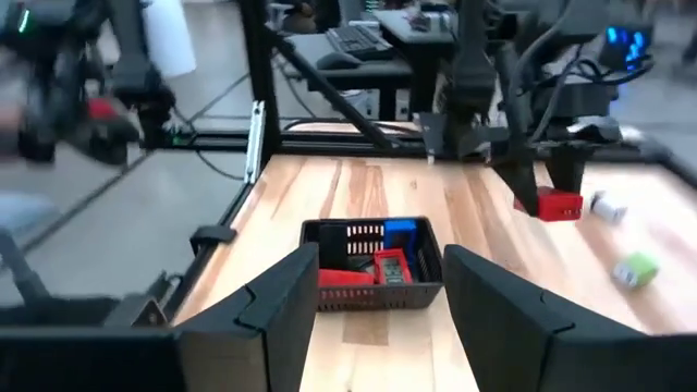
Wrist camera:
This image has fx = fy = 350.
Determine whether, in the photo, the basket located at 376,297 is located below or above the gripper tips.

Below.

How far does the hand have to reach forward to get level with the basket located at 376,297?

Around 21.2 centimetres.

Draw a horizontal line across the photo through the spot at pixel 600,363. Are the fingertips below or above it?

Above.

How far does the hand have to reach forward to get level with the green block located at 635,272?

Around 24.7 centimetres.

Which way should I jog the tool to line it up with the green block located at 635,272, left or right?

Right.

